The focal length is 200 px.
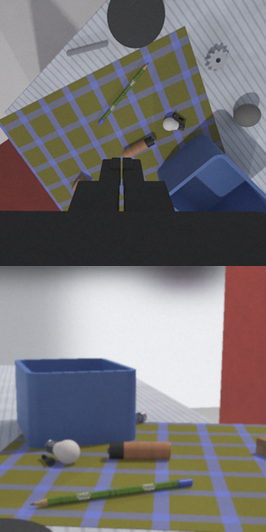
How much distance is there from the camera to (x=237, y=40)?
34.1 centimetres

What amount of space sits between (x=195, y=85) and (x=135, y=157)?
18.1 centimetres

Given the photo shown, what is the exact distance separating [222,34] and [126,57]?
0.164 m

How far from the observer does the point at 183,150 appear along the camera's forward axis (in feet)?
1.317

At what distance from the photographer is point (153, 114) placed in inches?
15.04

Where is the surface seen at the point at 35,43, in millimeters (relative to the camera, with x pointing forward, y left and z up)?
(1126, 571, 529)

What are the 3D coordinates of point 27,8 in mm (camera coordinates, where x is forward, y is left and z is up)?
(1062, 589, 694)

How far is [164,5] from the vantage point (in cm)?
31.8

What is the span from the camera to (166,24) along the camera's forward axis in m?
0.328

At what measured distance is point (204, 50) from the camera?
1.131 feet

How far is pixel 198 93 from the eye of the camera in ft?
1.217

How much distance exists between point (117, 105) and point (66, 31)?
3.203 ft

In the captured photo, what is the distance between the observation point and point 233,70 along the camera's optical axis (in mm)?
359

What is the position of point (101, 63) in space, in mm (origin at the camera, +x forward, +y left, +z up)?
(345, 56, 124)

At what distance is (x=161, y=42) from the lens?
0.337 metres

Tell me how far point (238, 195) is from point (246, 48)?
0.291 m
